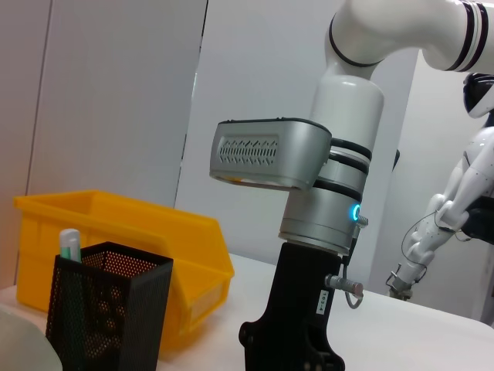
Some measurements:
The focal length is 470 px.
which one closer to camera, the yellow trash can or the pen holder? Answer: The pen holder
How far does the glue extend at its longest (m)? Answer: 0.025m
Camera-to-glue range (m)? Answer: 0.382m
